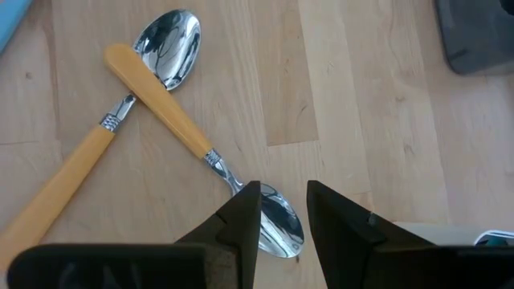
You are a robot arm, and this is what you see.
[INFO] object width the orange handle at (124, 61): 1.6 centimeters
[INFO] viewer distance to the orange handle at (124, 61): 17.2 centimeters
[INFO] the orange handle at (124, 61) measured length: 9.6 centimeters
